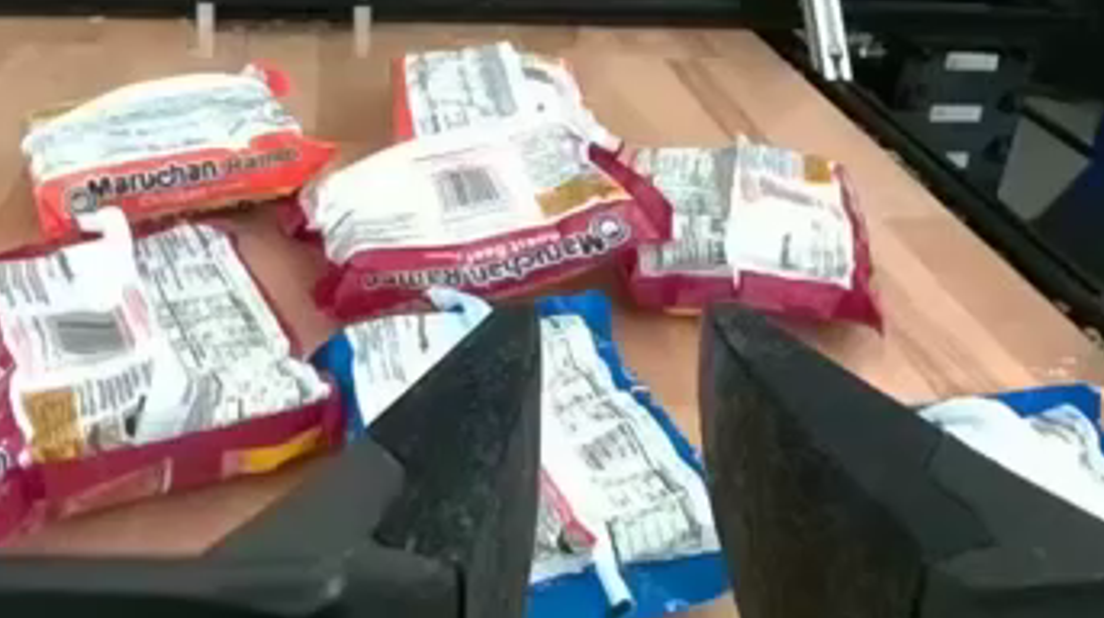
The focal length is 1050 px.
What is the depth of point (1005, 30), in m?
0.815
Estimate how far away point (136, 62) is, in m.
0.645
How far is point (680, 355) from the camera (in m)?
0.413
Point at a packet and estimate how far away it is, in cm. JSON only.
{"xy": [181, 146], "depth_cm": 45.7}
